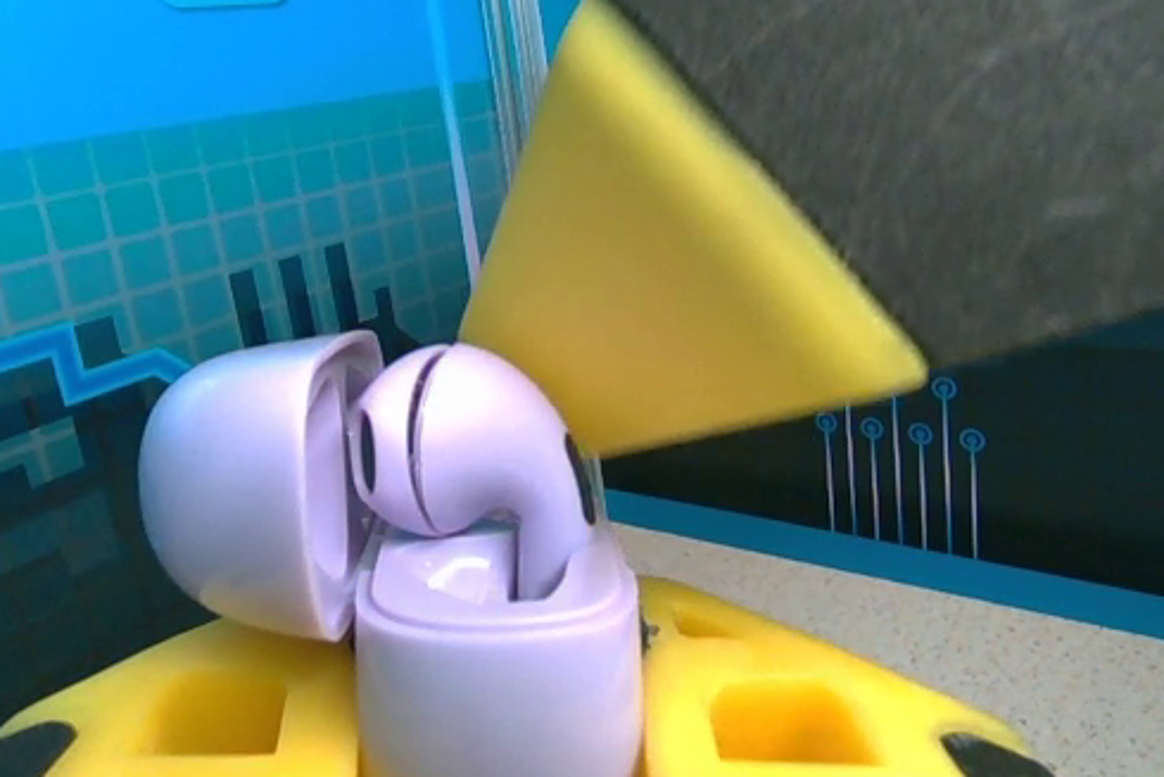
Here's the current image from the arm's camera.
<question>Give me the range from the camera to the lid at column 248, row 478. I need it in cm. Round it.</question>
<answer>6 centimetres</answer>
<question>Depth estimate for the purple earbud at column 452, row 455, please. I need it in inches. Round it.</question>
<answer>3 inches</answer>
